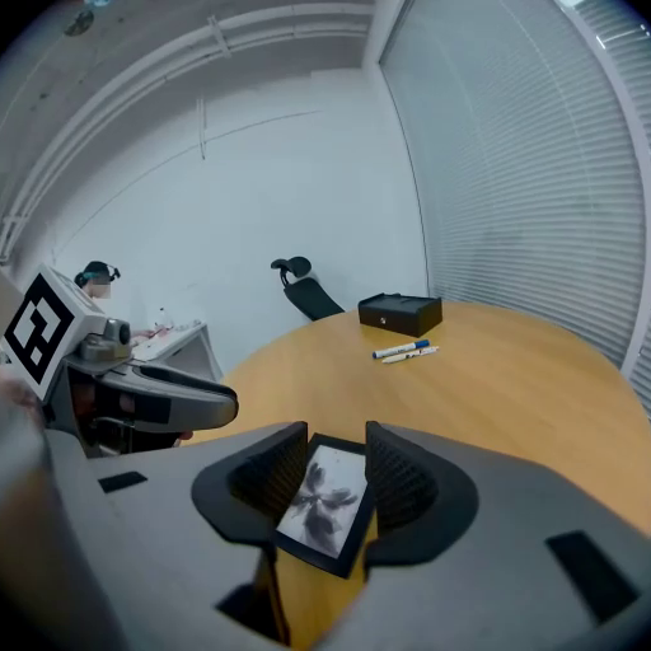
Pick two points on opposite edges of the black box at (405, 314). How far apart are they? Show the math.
Actual size ≈ 27.1 cm
Endpoints: (359, 309), (441, 319)
Size in pixels = sqrt((441 - 359)^2 + (319 - 309)^2) = 83 px
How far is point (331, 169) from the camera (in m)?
1.178
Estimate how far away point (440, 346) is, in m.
0.447
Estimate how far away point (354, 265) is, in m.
1.438
